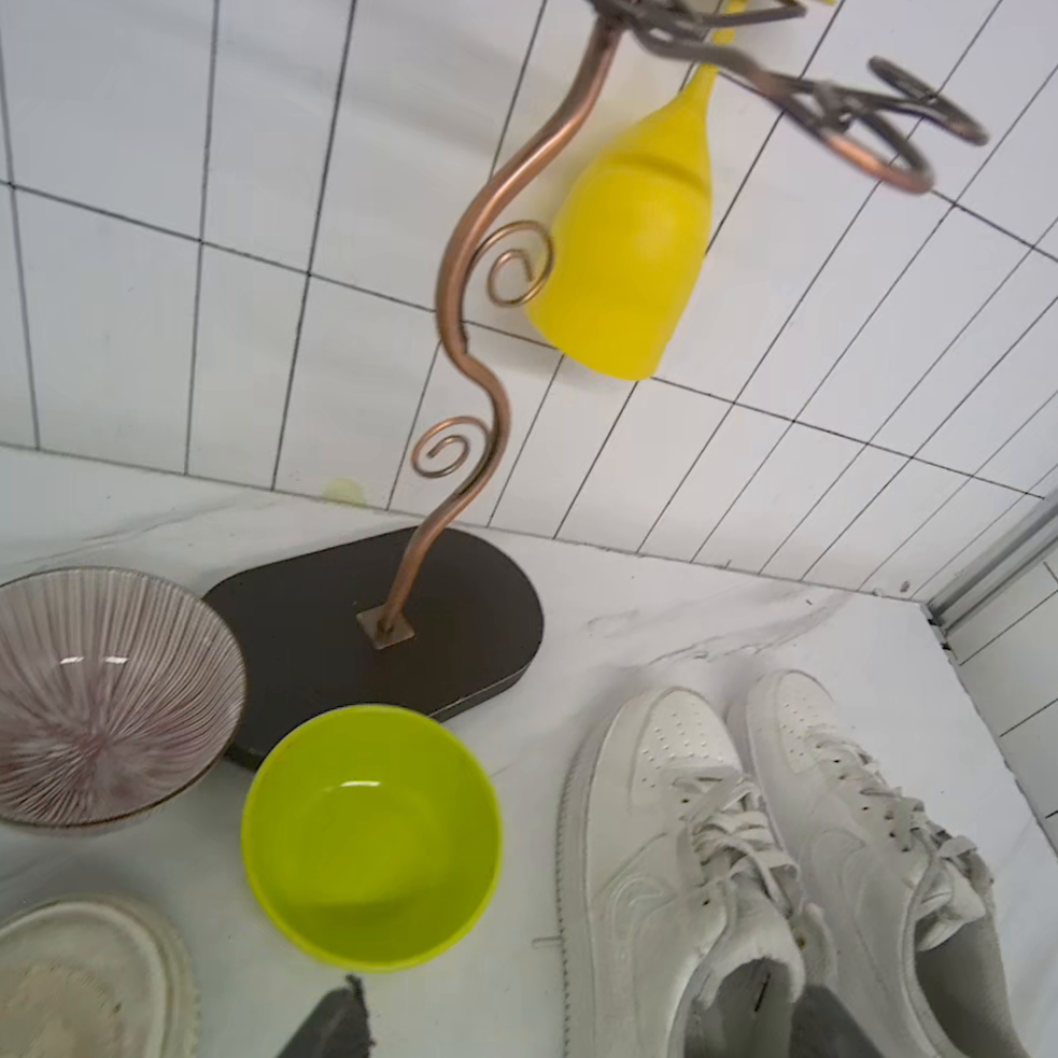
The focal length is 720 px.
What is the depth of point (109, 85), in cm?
31.1
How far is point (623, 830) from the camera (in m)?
0.371
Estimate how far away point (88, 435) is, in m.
0.421
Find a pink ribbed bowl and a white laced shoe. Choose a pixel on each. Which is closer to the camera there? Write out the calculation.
Pink ribbed bowl: at (72, 689), depth ~ 31.5 cm
White laced shoe: at (898, 882), depth ~ 35.4 cm
Depths: 31.5 < 35.4
Closer: pink ribbed bowl
